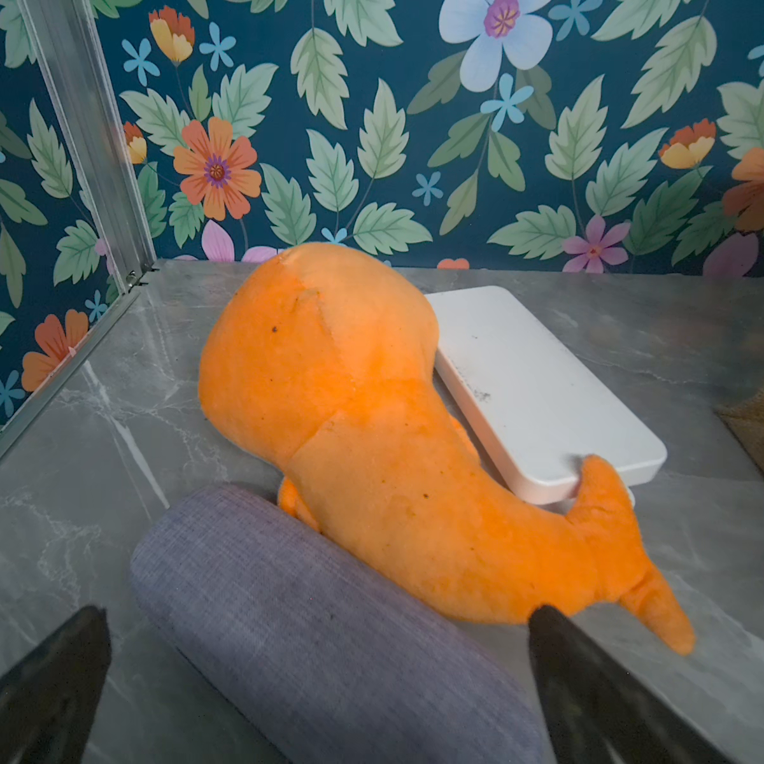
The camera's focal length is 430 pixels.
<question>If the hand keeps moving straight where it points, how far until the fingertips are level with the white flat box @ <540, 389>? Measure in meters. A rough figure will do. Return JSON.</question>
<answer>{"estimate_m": 0.12}</answer>
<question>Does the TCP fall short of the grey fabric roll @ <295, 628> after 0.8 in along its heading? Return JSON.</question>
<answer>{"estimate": true}</answer>
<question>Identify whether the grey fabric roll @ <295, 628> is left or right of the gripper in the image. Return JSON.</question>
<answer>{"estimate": "left"}</answer>
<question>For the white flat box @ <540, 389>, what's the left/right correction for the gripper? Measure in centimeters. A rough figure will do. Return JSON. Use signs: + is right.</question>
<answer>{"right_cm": 10}</answer>
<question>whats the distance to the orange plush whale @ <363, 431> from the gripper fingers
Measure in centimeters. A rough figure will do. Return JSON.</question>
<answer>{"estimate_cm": 9}</answer>
